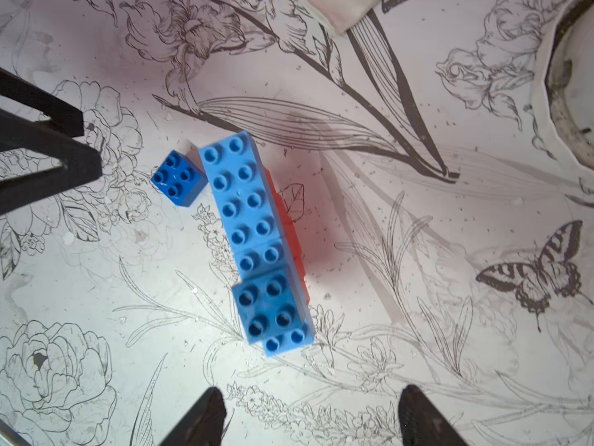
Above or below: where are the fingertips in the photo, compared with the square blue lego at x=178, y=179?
The fingertips appear below the square blue lego at x=178, y=179 in the photo.

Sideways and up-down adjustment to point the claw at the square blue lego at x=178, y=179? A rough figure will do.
Move 4 inches left and 1 inch up.

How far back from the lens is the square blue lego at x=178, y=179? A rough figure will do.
The square blue lego at x=178, y=179 sits about 9 inches away.

